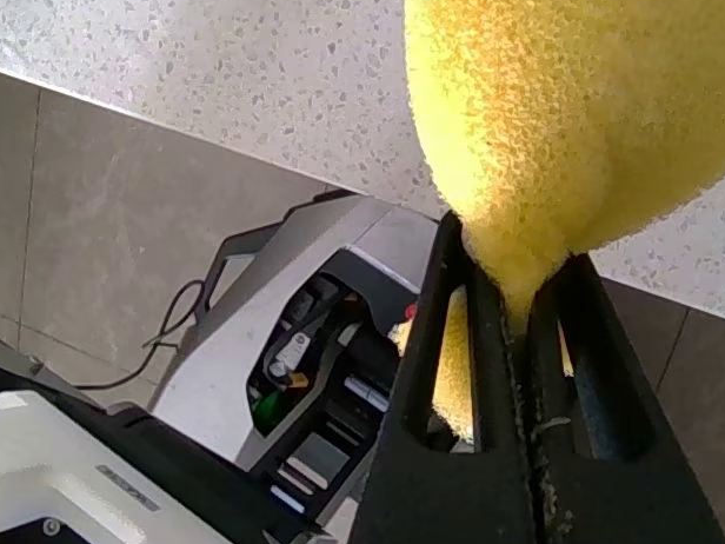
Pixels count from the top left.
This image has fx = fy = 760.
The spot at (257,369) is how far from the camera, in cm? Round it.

The spot at (257,369) sits about 117 cm away.

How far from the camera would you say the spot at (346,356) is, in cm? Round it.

I'd estimate 114 cm.

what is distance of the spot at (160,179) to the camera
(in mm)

That's 1481 mm.

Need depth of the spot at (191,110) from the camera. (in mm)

The camera is 344 mm from the spot at (191,110).

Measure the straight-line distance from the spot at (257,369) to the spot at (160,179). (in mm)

That's roughly 501 mm.

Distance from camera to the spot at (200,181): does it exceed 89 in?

No

